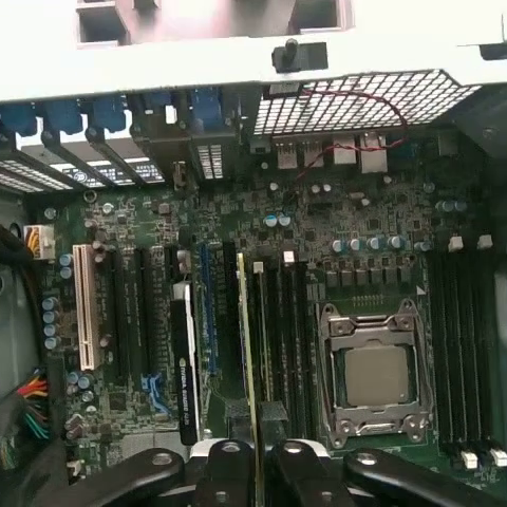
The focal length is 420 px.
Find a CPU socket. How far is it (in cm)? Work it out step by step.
Pixel: (375, 375)
Edge pixels: (370, 315), (379, 433)
Size in the image = sqrt((379 - 370)**2 + (433 - 315)**2) = 118 px
Actual size ~ 8.4 cm
Distance = focal length * actual size / size in the image = 420 * 8.4 / 118 = 29.9 cm
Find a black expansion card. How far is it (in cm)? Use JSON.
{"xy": [185, 364], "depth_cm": 22.7}
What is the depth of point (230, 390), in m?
0.298
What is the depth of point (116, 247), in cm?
29.8
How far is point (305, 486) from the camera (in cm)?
8.9
